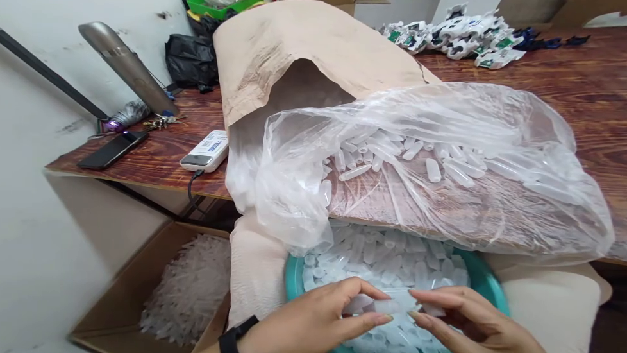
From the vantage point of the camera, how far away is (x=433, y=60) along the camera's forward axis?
771 millimetres

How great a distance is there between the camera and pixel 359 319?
197mm

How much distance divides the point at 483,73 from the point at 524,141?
432mm

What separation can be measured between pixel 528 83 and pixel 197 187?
2.886ft

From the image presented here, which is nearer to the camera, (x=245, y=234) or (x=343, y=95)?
(x=245, y=234)

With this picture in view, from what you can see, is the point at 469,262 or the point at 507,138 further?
the point at 507,138

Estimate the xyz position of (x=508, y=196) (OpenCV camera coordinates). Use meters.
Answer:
(0.296, 0.042, 0.320)

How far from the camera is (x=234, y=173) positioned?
32.3 cm

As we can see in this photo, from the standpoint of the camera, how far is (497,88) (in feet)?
1.08

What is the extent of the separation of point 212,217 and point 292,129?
95.6 cm

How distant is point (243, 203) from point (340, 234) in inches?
7.49

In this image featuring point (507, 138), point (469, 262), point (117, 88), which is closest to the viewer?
point (469, 262)

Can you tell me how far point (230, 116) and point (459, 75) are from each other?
0.71 m

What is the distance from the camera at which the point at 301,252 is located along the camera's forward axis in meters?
0.30

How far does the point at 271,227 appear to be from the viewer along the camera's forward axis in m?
0.27

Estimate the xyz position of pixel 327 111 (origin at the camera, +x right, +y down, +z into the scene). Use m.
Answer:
(0.017, -0.113, 0.283)

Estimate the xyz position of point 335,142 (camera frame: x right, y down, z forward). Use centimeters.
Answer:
(3.0, -6.2, 29.1)

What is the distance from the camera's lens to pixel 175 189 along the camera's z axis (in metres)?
0.38

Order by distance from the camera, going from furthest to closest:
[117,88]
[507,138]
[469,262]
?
1. [117,88]
2. [507,138]
3. [469,262]

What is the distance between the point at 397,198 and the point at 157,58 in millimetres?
937

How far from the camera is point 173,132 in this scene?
1.751 ft

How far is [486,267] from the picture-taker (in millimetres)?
303
